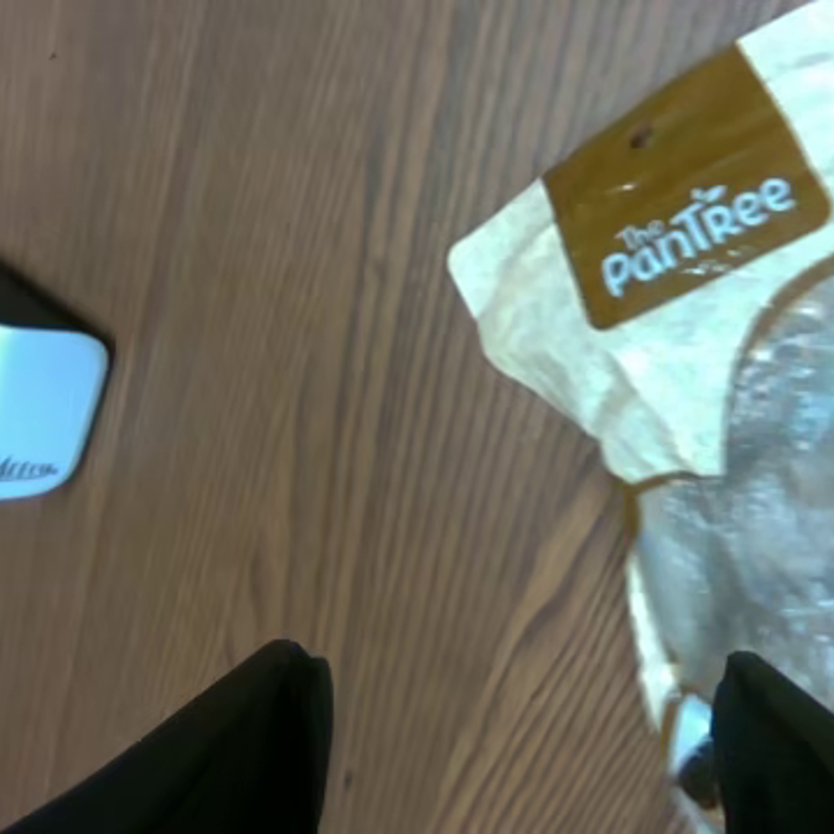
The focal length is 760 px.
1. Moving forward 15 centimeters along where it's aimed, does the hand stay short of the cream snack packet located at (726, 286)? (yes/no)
no
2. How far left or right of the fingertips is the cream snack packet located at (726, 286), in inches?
right by 2.2 inches
